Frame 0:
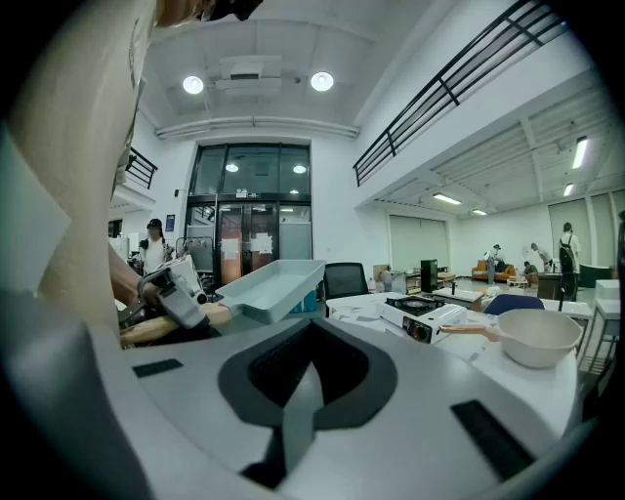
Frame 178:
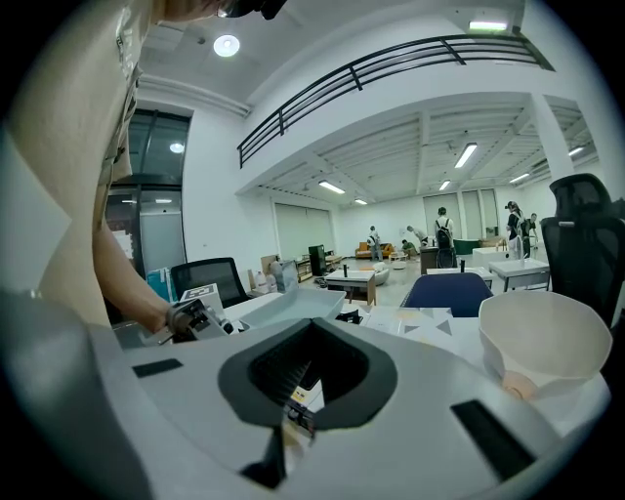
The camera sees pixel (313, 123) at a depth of 1.73 m.
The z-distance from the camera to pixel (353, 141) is 2.14 m.
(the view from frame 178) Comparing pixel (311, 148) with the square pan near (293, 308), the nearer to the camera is the square pan near (293, 308).
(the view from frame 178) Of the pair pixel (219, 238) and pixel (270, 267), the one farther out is pixel (270, 267).
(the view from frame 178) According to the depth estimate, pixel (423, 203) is 4.78 m from the camera.
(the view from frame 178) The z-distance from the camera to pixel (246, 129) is 3.10 m.
